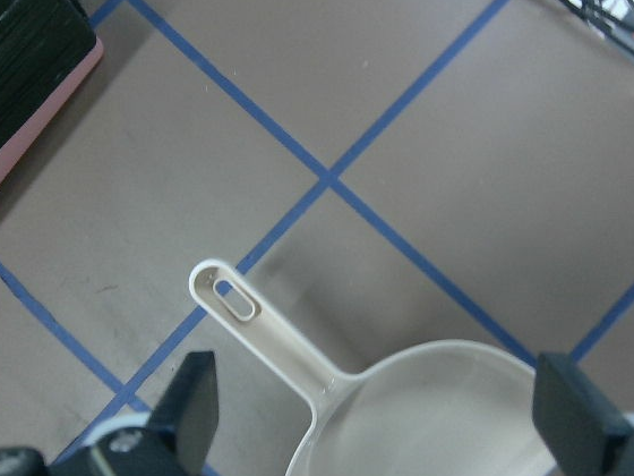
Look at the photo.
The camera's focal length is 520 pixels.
Is the spot at pixel (131, 439) nearer the camera than the spot at pixel (11, 258), or is it the reverse? Tell me briefly.
Answer: Should be the spot at pixel (131, 439).
How far does the camera sit from the spot at pixel (495, 173)? Tell me briefly.
Answer: The spot at pixel (495, 173) sits about 42.8 cm away.
Judging from the image, how far is the spot at pixel (194, 25) from the spot at pixel (232, 79)? Tell me briefly.
Answer: 5.9 cm
Determine the distance from the spot at pixel (11, 258) to the spot at pixel (511, 8). Tell me briefly.
Answer: Straight line: 46.6 cm.
From the camera, how far is the spot at pixel (511, 8)? Tell me briefly.
Answer: 44.5 cm from the camera.
